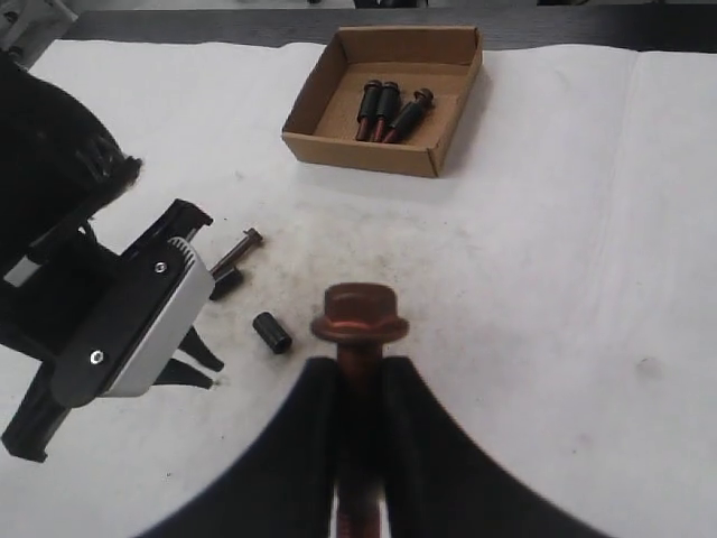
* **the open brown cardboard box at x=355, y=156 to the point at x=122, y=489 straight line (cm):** 33
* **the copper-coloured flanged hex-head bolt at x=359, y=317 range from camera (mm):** 106
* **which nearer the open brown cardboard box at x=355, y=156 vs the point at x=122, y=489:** point at x=122, y=489
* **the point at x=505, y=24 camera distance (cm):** 58
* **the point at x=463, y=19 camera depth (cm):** 60
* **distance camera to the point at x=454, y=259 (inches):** 18
